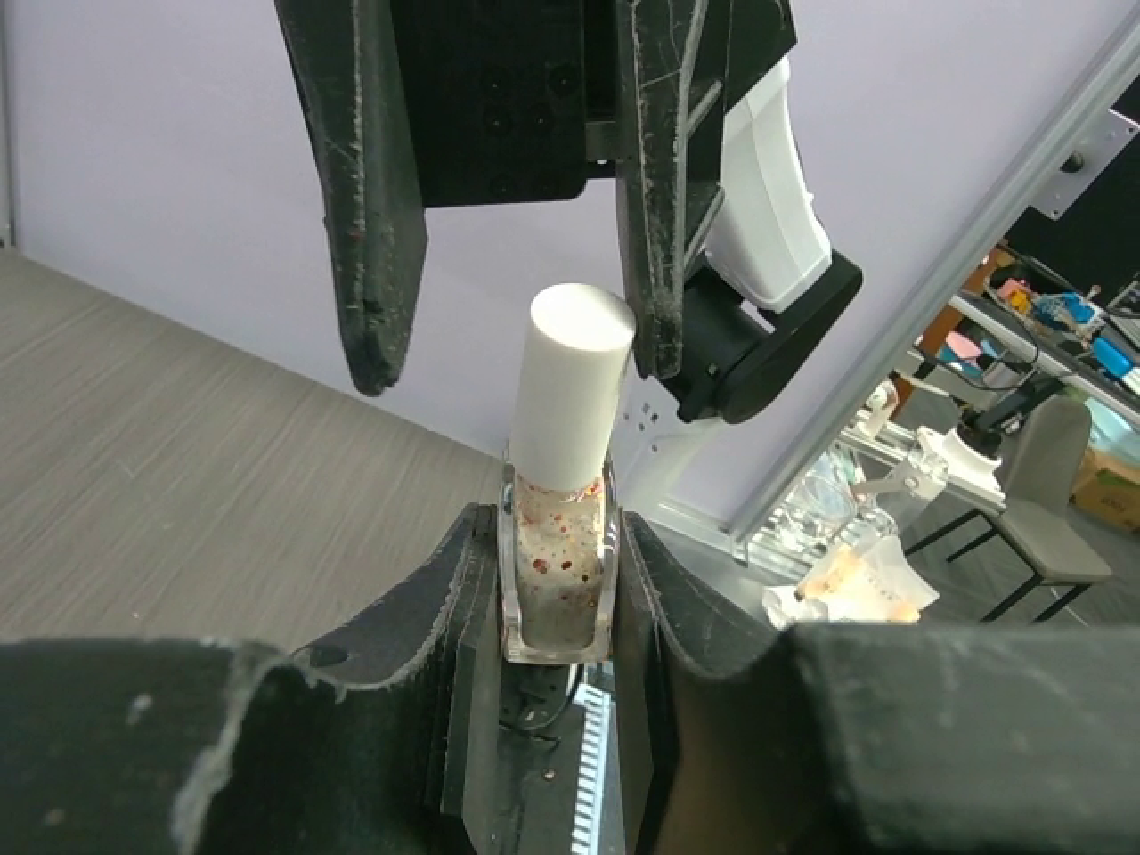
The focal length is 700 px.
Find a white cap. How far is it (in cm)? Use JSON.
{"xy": [579, 333], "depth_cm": 9.6}
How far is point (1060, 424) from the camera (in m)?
2.494
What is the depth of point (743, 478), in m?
0.945
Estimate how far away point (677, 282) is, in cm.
10.1
